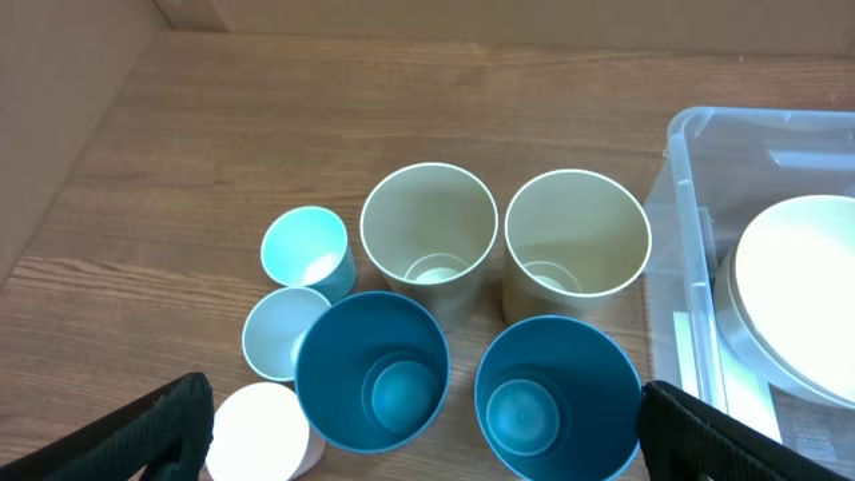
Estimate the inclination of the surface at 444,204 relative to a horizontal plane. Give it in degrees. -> 88 deg.
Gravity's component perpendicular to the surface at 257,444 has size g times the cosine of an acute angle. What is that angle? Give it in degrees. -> 14 deg.
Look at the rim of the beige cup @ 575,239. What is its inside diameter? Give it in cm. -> 9 cm.
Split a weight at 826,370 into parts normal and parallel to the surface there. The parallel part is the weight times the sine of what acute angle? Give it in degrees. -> 9 deg.
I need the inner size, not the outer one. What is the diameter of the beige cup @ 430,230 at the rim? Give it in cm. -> 9 cm.
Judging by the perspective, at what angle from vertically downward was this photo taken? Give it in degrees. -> 26 deg.
